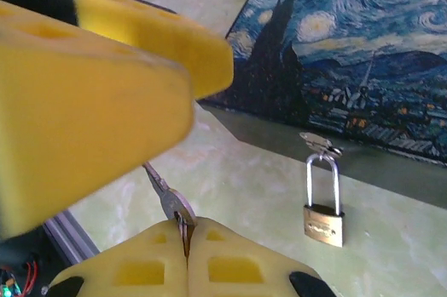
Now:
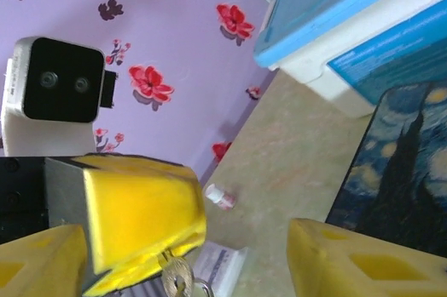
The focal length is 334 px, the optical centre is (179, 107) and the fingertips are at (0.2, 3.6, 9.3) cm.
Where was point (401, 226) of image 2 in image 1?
[266, 82]
